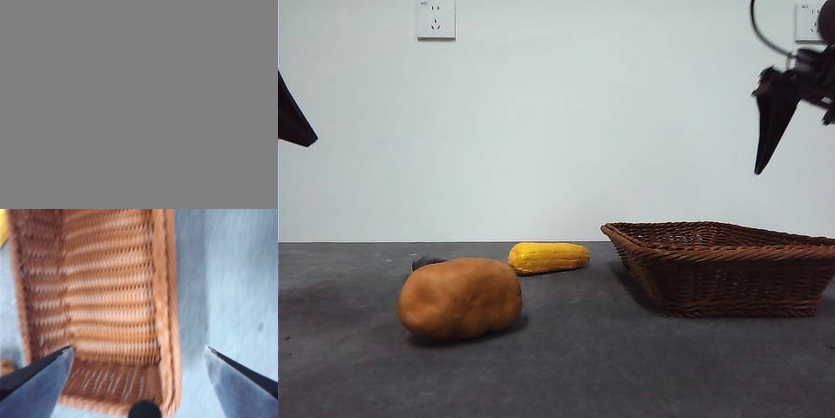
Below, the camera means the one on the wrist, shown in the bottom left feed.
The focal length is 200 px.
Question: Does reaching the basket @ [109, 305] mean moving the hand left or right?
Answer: Left.

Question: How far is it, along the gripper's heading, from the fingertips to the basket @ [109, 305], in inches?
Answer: 5.6 inches.

